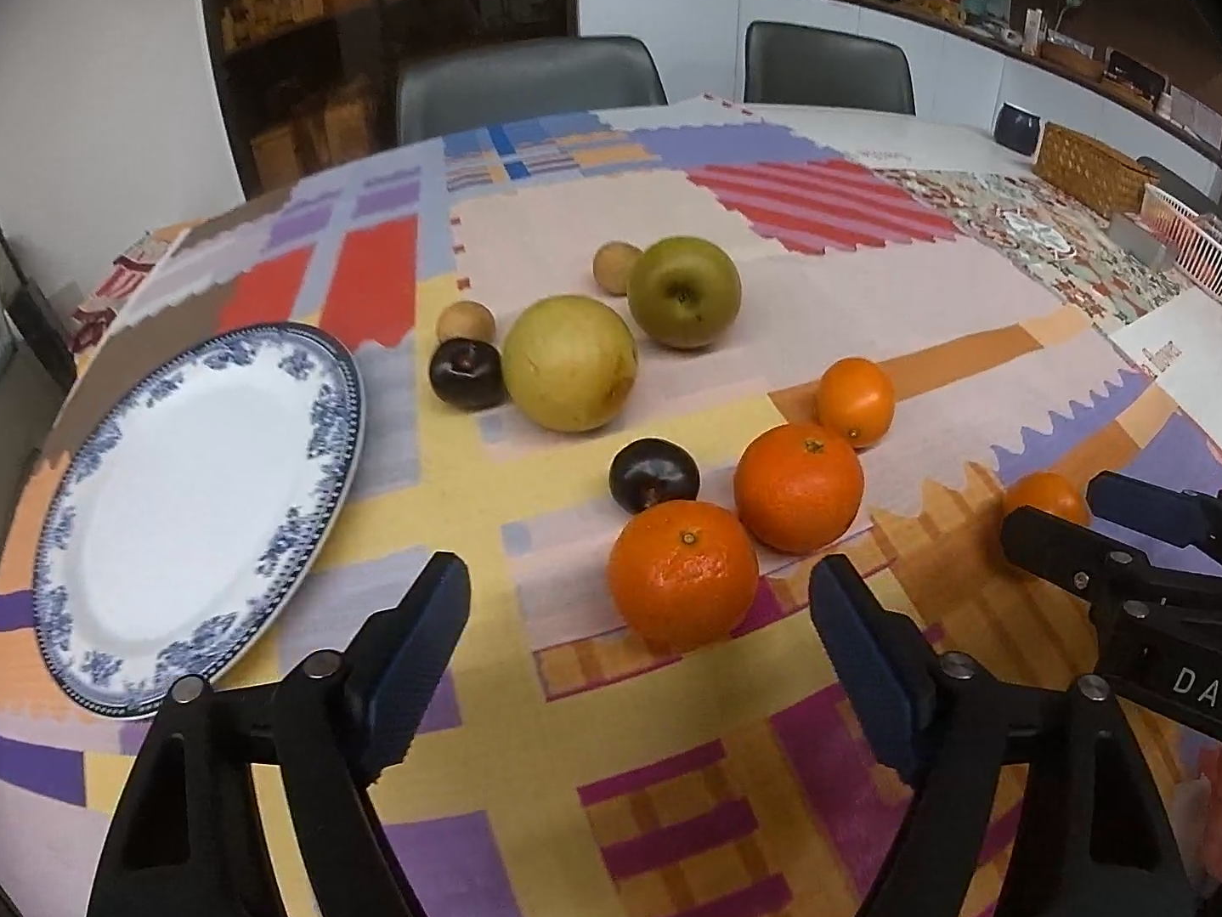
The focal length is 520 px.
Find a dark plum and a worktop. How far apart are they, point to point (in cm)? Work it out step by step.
Dark plum: at (654, 474), depth ~ 15.4 cm
Worktop: at (510, 763), depth ~ 11.3 cm
Difference in the image plane ~ 8.3 cm
Depth difference = 15.4 - 11.3 = 4.1 cm
Distance = sqrt(difference in the image plane**2 + depth difference**2) = sqrt(8.3**2 + 4.1**2) = 9.3 cm
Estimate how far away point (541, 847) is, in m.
0.097
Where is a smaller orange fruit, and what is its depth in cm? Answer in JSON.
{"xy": [856, 402], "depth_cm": 17.4}
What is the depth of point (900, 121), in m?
0.666
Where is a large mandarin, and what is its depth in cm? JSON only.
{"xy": [684, 574], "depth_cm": 12.2}
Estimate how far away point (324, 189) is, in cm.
44.0
